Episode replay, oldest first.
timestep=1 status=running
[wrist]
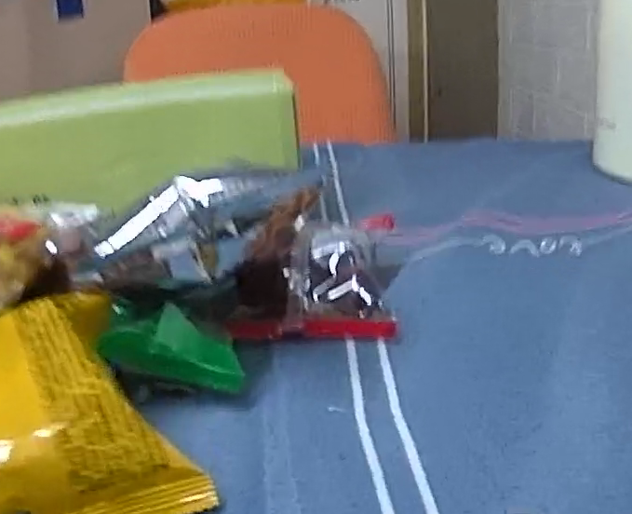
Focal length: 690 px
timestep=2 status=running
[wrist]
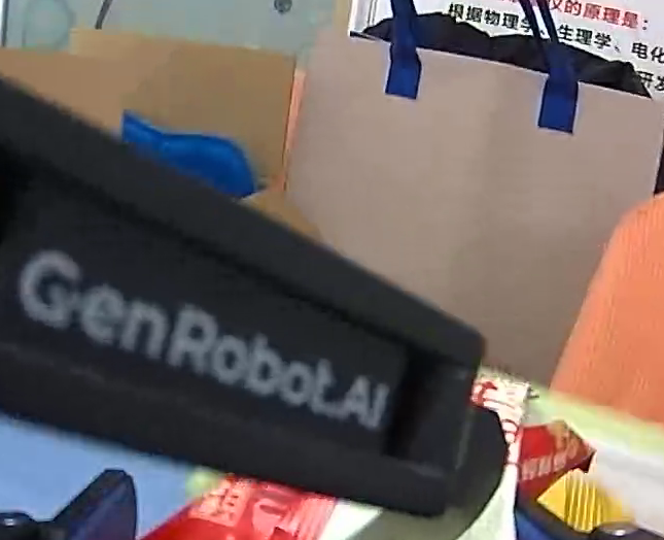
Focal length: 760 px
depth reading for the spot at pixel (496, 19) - 102.7 centimetres
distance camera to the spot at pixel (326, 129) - 89.9 centimetres
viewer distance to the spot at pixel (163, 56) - 94.3 centimetres
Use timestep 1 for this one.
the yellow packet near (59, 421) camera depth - 19.2 centimetres
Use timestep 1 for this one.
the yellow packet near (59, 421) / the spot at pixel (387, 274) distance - 21.3 centimetres
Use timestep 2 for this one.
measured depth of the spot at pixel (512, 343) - 85.1 centimetres
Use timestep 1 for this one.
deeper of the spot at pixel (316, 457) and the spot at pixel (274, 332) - The spot at pixel (274, 332)
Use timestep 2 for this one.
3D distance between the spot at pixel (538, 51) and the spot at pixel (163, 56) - 47.0 centimetres
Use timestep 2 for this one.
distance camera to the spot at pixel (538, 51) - 90.7 centimetres
